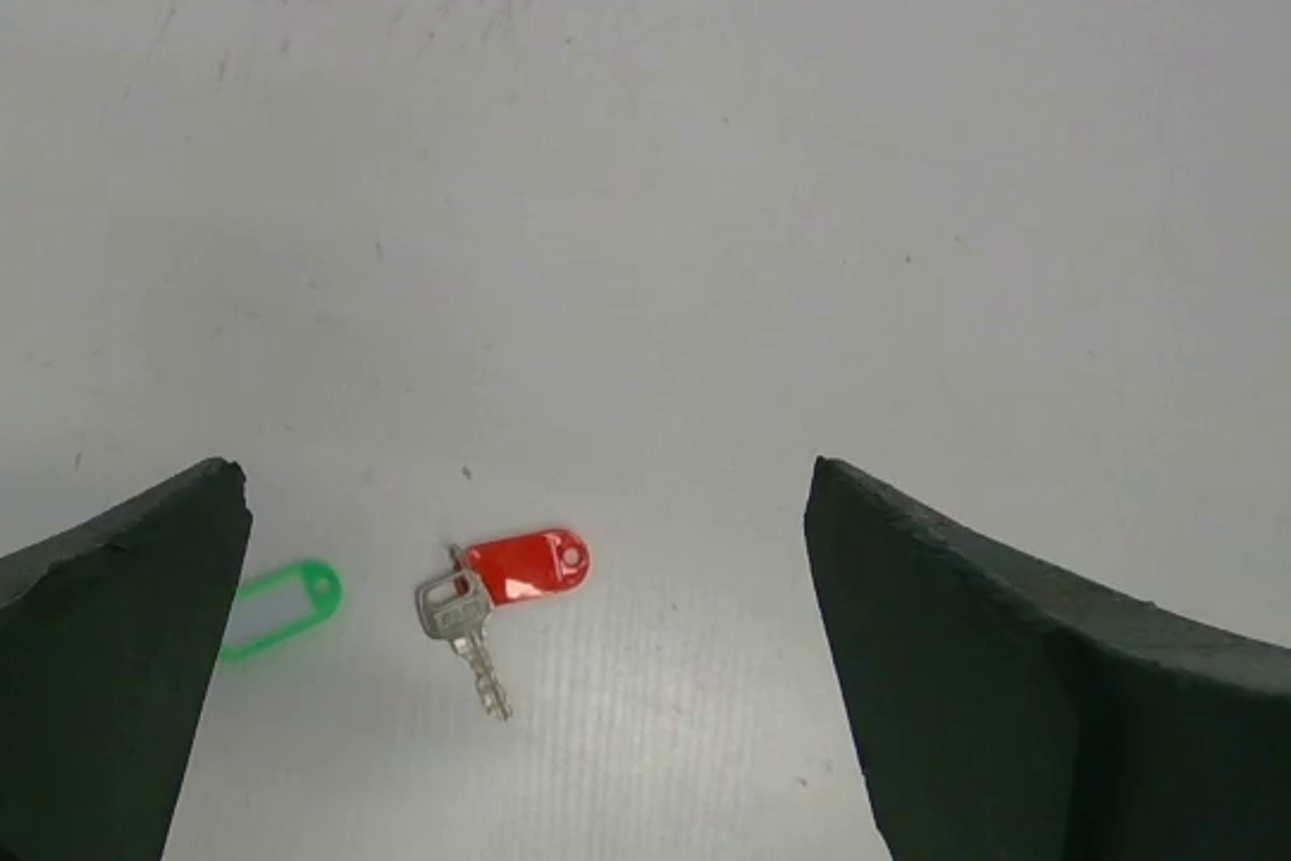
Q: If you walked around to the far side and faced the camera, would the red-tagged key at 545,561 be on your right or left relative to the green-tagged key at 297,597?
A: left
Q: Which side of the image is free of the green-tagged key at 297,597, right or left?
A: right
